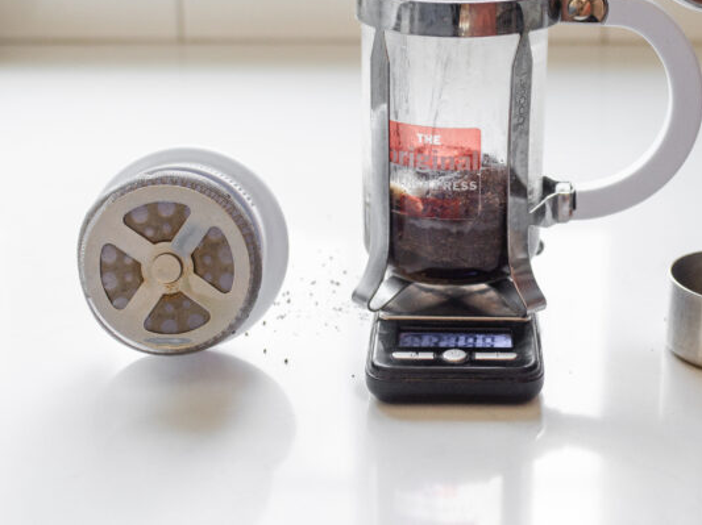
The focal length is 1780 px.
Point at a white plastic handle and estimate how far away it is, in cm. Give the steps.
Pixel: (676, 113)
Endpoints: (631, 205), (665, 13)
Size in the image = √((665 - 631)² + (205 - 13)²) = 195 px
Actual size ≈ 7.9 cm
Distance from the camera = focal length × actual size / size in the image = 1780 × 7.9 / 195 = 72.1 cm
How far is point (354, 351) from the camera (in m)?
0.733
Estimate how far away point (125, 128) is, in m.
1.033
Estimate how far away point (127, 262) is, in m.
0.698
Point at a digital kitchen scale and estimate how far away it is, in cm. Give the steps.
Pixel: (453, 348)
Endpoints: (369, 344), (540, 351)
Size in the image = √((540 - 369)² + (351 - 344)²) = 171 px
Actual size ≈ 6.7 cm
Distance from the camera = focal length × actual size / size in the image = 1780 × 6.7 / 171 = 69.7 cm
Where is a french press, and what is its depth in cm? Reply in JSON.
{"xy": [480, 123], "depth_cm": 71.1}
